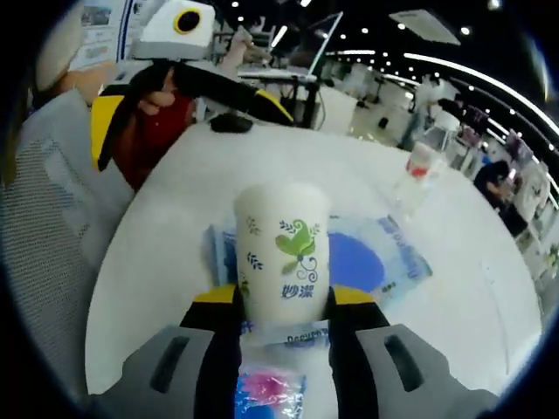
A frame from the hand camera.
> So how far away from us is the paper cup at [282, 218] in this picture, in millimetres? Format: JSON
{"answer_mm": 94}
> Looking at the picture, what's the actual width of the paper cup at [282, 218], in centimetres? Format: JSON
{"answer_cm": 5.1}
